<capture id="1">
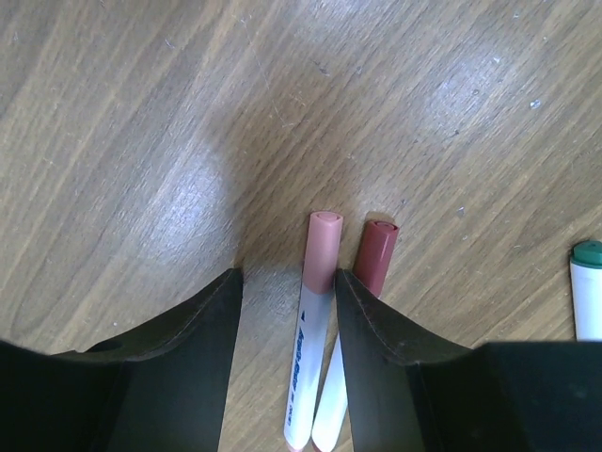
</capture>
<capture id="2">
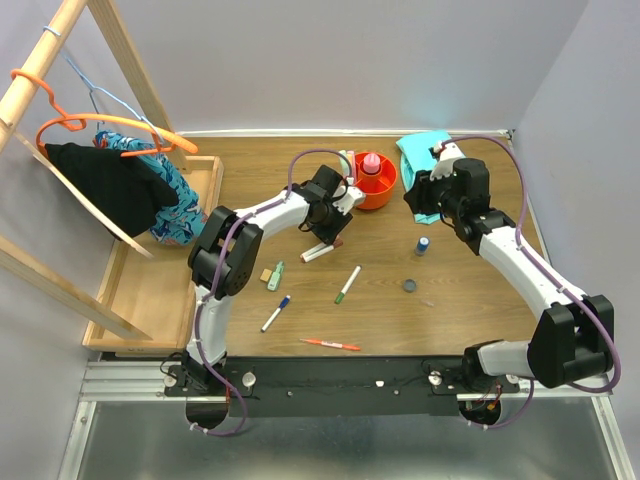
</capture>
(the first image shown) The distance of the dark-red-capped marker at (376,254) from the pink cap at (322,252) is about 0.021 m.
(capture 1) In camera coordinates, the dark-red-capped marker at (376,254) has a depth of 0.142 m.
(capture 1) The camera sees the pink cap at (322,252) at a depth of 0.141 m.
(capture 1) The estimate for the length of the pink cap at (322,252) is 0.033 m.
